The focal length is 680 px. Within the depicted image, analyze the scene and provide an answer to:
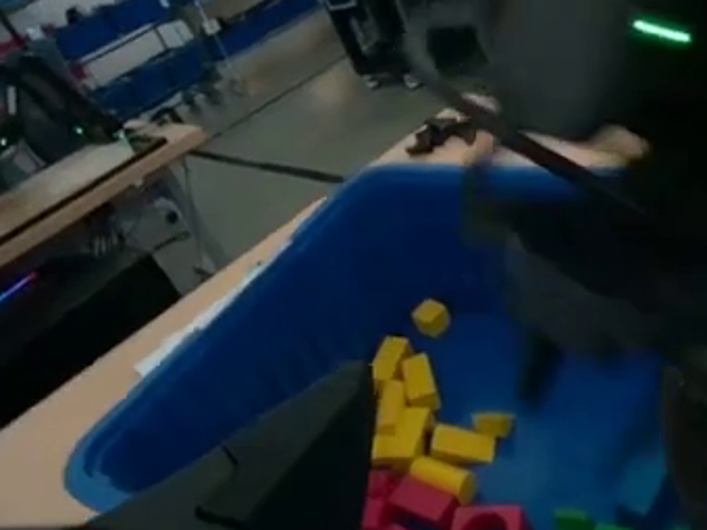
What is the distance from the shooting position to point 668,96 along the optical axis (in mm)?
198

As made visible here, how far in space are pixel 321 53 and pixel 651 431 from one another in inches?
193.99

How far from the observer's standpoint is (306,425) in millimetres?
84

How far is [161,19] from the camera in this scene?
5399 mm

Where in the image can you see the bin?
[510, 410]

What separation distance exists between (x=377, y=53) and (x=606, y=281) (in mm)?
4024

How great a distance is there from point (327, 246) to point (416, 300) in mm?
149

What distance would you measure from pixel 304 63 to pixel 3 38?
2.022m

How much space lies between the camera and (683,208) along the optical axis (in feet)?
0.768

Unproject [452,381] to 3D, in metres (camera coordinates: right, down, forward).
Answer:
(0.111, 0.129, 0.735)

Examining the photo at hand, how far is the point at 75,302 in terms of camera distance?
197.2 cm

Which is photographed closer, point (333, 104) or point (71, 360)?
point (71, 360)

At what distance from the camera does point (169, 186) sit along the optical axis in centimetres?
268.5

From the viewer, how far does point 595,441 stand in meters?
0.594

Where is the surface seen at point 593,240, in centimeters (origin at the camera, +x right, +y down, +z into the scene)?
(9.2, -1.0, 24.8)

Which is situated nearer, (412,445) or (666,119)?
(666,119)

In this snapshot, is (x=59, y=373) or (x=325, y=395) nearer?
(x=325, y=395)

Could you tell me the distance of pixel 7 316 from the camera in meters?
2.116
